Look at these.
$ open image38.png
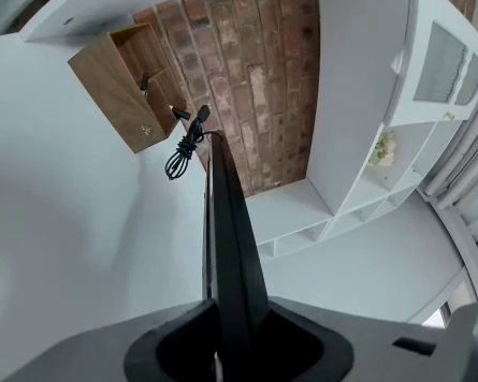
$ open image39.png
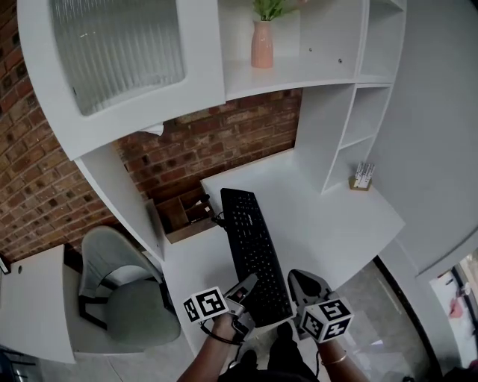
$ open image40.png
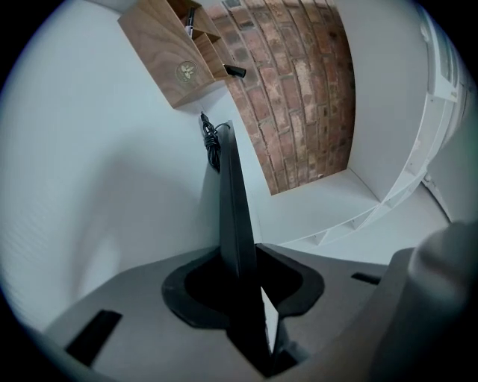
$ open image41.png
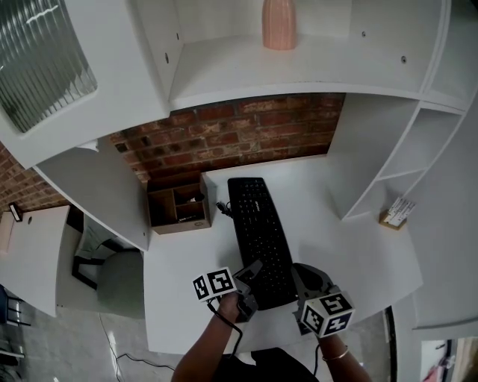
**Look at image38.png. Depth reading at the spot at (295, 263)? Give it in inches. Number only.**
32

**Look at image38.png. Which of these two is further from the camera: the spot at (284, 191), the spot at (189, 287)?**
spot at (284, 191)

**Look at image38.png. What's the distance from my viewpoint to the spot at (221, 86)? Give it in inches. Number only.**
18

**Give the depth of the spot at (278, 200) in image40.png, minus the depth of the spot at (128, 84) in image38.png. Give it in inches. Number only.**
12

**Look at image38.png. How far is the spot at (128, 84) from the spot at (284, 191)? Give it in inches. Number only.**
26

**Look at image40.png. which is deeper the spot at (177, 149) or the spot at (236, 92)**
spot at (236, 92)

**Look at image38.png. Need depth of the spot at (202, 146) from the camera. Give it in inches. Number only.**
23

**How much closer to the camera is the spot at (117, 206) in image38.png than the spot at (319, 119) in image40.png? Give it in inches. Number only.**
6

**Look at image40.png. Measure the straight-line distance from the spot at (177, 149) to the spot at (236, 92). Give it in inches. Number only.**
12

